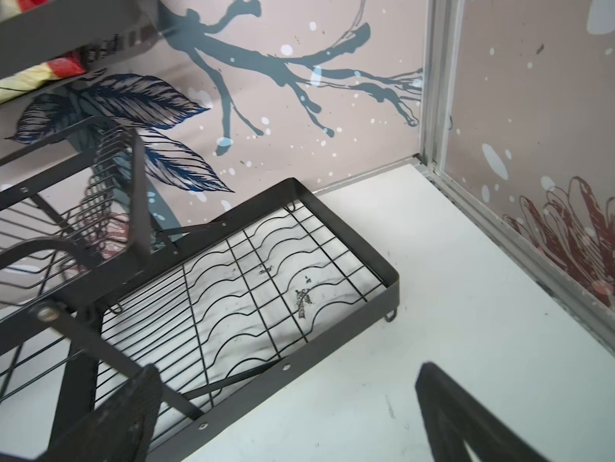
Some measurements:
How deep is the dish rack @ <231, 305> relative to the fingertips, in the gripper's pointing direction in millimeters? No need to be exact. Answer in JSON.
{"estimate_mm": 236}
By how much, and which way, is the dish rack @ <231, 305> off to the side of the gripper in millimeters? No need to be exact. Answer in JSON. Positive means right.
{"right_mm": -84}
